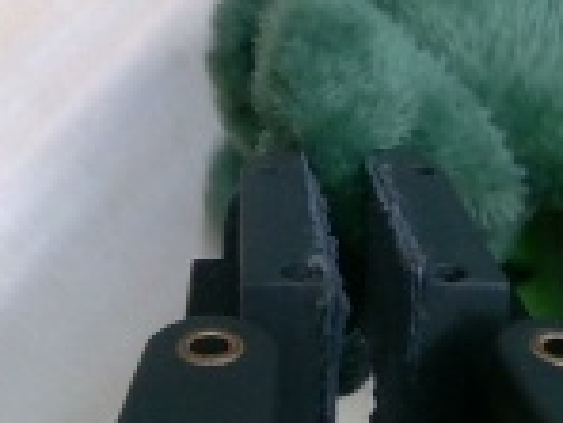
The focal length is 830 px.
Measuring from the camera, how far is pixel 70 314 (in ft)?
0.59

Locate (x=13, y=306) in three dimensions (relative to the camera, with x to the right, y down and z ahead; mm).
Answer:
(-57, 20, 177)

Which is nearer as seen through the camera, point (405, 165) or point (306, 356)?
point (306, 356)

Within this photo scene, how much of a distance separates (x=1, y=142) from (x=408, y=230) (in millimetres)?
135

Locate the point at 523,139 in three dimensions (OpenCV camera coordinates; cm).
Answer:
(3.5, -1.1, 12.0)

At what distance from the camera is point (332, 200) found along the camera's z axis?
0.11 meters

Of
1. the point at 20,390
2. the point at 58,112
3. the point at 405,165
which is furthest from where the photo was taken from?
the point at 58,112

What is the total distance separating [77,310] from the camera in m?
0.18

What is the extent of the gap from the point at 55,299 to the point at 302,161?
9.7 centimetres

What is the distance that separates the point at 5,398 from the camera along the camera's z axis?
0.17 meters

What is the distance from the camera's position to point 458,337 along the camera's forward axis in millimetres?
77

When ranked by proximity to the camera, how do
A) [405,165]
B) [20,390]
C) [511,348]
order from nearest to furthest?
[511,348] → [405,165] → [20,390]

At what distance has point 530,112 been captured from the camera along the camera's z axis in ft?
0.39

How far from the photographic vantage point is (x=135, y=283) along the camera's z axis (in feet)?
0.60

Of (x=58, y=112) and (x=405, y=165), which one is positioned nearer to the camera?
(x=405, y=165)

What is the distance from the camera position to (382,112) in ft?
0.35

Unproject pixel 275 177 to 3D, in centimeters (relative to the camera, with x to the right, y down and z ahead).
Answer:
(-0.1, -0.4, 9.7)

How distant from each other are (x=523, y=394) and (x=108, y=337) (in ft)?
0.41

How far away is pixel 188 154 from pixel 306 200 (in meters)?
0.11

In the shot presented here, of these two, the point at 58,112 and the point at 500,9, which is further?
the point at 58,112

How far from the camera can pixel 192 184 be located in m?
0.20
